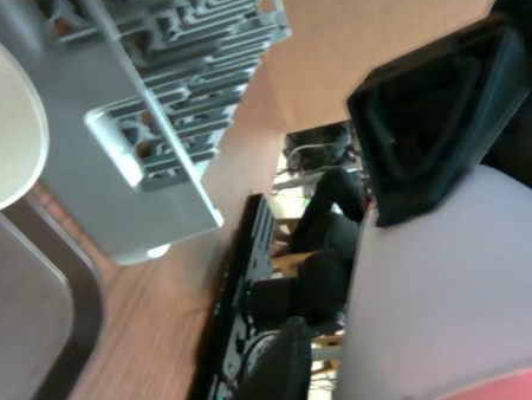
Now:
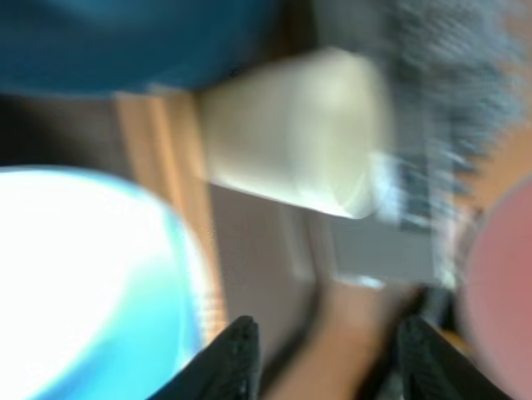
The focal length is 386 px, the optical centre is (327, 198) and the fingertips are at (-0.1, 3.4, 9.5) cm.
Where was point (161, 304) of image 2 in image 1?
out of view
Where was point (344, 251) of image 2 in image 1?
[95, 229]
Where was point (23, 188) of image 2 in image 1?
out of view
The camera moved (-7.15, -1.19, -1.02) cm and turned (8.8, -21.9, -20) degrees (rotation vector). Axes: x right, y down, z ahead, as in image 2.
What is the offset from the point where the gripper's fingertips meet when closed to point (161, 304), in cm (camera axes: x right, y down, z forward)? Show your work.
In image 1: out of view, so can't triangulate
Depth ~ 16.1 cm
Right of the camera = (x - centre x) * depth / focal length = (161 - 327) * 16.1 / 386 = -6.9 cm
Down from the camera = (y - centre y) * depth / focal length = (304 - 198) * 16.1 / 386 = 4.4 cm
Offset = (right, down, depth) - fingertips = (-6.9, 4.4, 16.1) - (-0.1, 3.4, 9.5) = (-6.8, 1.0, 6.6) cm
Would the fingertips close on that exact spot? no
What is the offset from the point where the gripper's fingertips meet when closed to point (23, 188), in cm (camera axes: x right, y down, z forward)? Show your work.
In image 1: out of view, so can't triangulate
Depth ~ 11.5 cm
Right of the camera = (x - centre x) * depth / focal length = (23 - 327) * 11.5 / 386 = -9.1 cm
Down from the camera = (y - centre y) * depth / focal length = (188 - 198) * 11.5 / 386 = -0.3 cm
Offset = (right, down, depth) - fingertips = (-9.1, -0.3, 11.5) - (-0.1, 3.4, 9.5) = (-9.0, -3.7, 2.0) cm
Would the fingertips close on that exact spot? no
